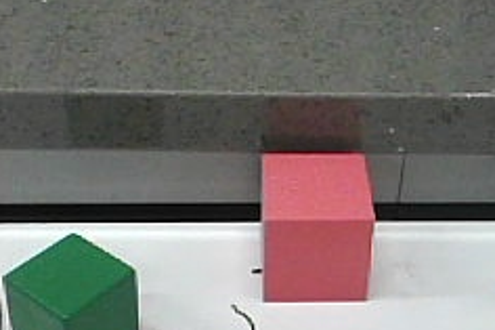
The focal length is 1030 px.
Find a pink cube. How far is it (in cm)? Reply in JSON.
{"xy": [315, 194], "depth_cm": 55.8}
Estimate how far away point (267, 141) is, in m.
0.60
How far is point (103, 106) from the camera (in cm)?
58.2
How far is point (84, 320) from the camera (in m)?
0.51
